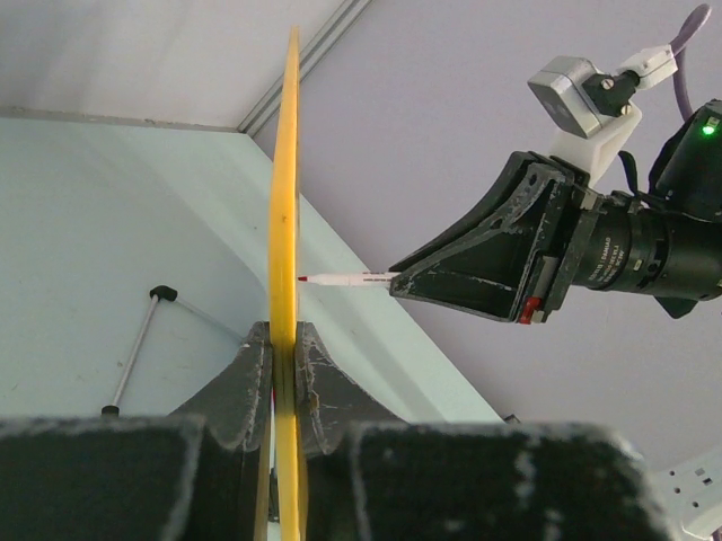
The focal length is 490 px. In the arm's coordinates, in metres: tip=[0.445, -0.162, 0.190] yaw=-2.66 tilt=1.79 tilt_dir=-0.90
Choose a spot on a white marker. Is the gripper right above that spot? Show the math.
White marker: at (373, 278)
Spot straight below the gripper: below the image
Offset right in the image: about 0.104 m
Offset up in the image: about 0.164 m
Image right, in the arm's axes = (cos(yaw), sin(yaw)) = (cos(-2.66), sin(-2.66)) = (-0.886, -0.463)
Image up, in the arm's axes = (-sin(yaw), cos(yaw)) = (0.463, -0.886)
Move = offset right * image right + offset up * image up = 0.104 * (-0.886, -0.463) + 0.164 * (0.463, -0.886) = (-0.016, -0.193) m
Target = tip + move = (0.445, -0.162) + (-0.016, -0.193) = (0.429, -0.355) m
Distance to move = sqrt((-0.016)^2 + (-0.193)^2) = 0.194 m
Lined up (within 0.02 m)? 0.194 >= 0.02, so no
